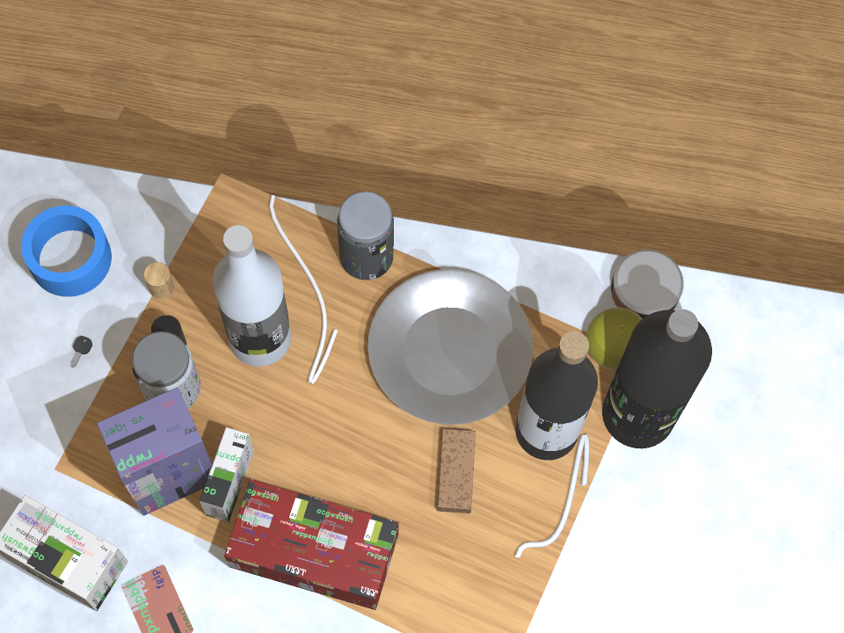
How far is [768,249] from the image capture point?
2.65 metres

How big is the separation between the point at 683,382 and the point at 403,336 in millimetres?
397

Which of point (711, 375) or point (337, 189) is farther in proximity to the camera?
point (337, 189)

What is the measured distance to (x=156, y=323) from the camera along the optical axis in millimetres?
1883

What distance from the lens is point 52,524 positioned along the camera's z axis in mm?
1778

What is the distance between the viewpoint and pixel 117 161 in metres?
2.69

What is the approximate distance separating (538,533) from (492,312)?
275 millimetres

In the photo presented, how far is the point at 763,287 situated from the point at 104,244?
0.81m

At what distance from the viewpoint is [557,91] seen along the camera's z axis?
275.0cm

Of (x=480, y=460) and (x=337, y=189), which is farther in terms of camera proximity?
(x=337, y=189)

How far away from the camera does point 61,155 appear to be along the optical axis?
2.69 m

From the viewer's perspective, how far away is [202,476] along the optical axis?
5.999 feet

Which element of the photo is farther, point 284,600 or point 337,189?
point 337,189

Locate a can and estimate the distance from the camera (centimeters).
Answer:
[647,282], 193.9 centimeters

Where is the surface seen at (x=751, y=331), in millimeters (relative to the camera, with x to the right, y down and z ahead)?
(402, 18, 1957)

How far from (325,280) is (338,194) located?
723mm

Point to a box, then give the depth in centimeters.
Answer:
(456, 471), 186.6 centimeters

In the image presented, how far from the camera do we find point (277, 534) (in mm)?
1792

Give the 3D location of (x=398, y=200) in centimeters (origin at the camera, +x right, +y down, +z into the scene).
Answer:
(-3.9, -19.3, 267.2)
